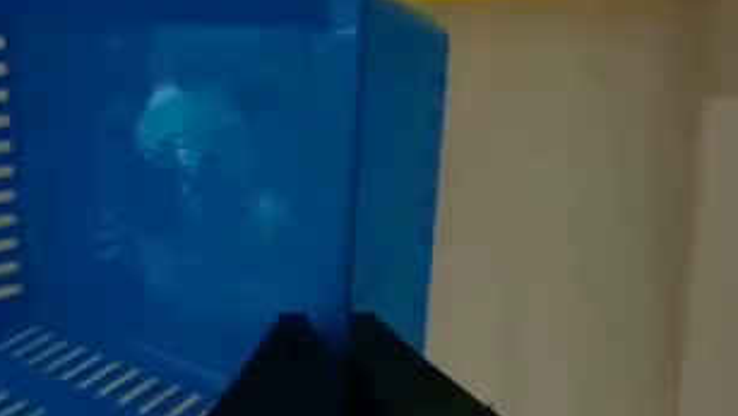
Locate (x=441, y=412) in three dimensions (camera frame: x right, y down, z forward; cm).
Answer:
(0.7, 2.0, 7.7)

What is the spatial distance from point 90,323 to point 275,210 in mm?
69

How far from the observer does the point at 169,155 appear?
7.32 inches

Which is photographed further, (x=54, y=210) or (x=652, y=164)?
(x=652, y=164)

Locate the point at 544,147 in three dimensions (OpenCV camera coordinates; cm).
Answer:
(6.7, -2.3, 31.9)

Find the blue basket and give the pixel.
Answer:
[369,265]

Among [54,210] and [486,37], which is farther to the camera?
[486,37]

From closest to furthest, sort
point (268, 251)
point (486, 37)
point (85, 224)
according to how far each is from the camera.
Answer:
point (268, 251) → point (85, 224) → point (486, 37)

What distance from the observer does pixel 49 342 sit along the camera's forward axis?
0.677ft

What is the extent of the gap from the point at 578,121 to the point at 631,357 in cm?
9.8

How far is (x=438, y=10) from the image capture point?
0.313 metres

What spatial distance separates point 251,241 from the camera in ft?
0.591

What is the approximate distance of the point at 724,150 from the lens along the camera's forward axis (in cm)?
31.7

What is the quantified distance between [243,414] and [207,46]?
0.120 metres

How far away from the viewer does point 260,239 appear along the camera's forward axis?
17.9cm

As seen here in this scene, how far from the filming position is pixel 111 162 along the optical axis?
7.59 inches

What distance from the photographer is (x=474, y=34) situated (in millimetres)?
314

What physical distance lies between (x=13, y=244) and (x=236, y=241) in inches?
2.82
